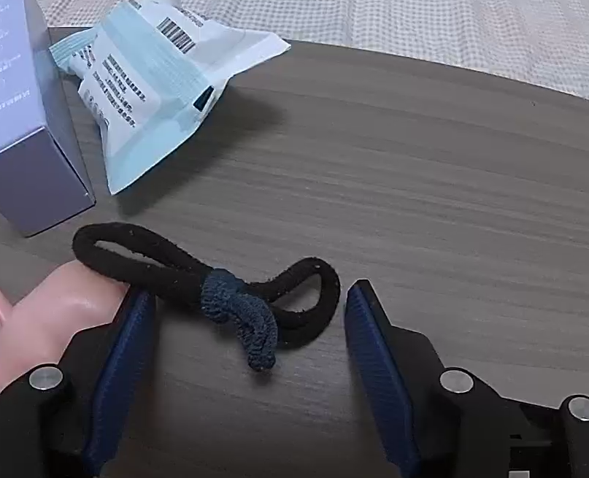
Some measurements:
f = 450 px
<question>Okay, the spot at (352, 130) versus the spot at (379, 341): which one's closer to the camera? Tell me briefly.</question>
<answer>The nearer one is the spot at (379, 341).</answer>
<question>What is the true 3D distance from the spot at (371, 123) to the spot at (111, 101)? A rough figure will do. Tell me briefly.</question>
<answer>My estimate is 10 cm.</answer>
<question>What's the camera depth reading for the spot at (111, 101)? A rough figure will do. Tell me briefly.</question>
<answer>Close to 14 cm.</answer>
